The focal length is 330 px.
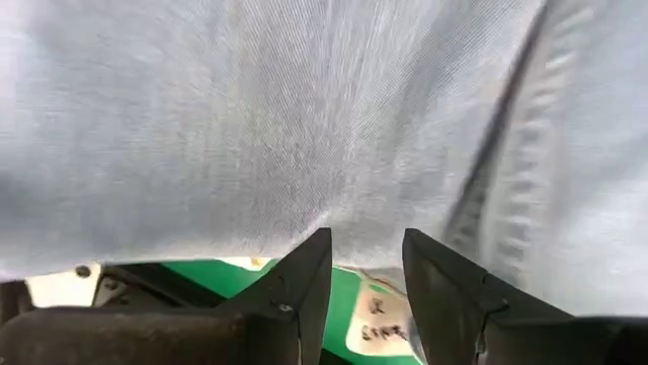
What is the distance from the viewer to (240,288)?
215mm

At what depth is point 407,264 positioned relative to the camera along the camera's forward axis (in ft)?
0.31

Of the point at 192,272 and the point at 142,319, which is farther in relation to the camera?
the point at 192,272

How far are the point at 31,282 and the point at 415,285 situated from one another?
0.24 meters

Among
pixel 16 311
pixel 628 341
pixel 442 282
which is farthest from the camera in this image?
pixel 16 311

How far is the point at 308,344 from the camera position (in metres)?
0.07

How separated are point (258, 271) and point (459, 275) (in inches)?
6.25

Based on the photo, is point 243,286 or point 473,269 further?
point 243,286

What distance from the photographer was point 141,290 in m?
0.19

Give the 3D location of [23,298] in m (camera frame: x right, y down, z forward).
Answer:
(-0.184, 0.069, 0.197)

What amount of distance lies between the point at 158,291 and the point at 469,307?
0.19 metres

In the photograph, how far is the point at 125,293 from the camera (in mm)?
196

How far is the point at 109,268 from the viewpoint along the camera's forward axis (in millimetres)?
199

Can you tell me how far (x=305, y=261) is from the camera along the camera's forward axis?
0.08m

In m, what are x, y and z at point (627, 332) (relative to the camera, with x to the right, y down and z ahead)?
(0.031, 0.015, 0.034)

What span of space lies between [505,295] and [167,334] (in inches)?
2.26

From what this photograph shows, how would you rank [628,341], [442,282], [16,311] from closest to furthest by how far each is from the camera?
[628,341], [442,282], [16,311]

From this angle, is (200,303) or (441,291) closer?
(441,291)

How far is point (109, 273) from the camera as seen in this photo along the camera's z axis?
0.654 feet

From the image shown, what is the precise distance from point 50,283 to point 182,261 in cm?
8.2

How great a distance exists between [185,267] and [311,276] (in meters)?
0.17

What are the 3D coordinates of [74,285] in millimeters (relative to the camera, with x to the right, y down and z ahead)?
(-158, 62, 203)

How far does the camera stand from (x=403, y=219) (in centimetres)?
15.7
